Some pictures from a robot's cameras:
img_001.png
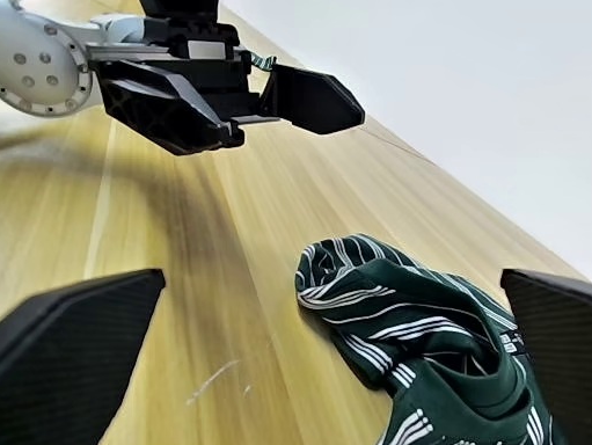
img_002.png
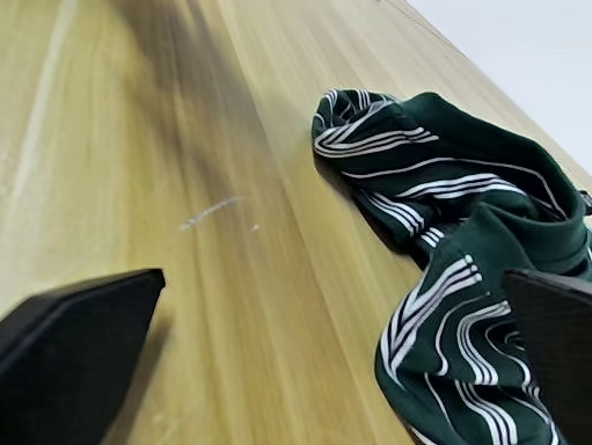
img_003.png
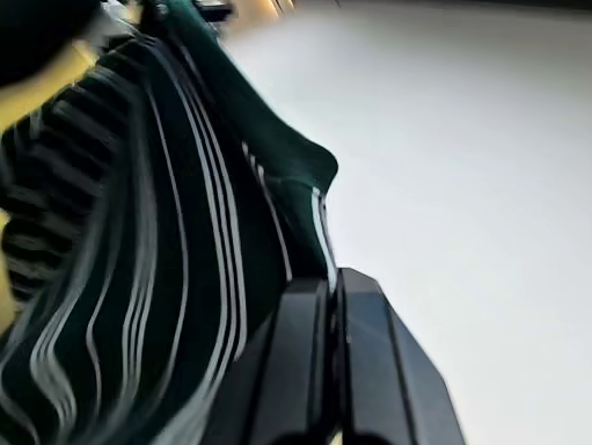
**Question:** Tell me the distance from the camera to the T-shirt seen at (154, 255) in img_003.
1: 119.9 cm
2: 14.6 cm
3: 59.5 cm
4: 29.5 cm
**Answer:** 2

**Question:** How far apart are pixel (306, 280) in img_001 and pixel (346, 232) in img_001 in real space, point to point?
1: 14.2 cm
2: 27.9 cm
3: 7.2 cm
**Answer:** 1

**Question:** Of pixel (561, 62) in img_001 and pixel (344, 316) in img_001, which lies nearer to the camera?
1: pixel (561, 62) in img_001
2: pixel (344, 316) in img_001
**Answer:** 2

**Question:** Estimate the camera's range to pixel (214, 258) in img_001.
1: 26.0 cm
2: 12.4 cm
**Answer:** 1

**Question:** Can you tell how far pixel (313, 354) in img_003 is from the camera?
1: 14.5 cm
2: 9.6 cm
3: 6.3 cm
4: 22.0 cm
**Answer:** 3

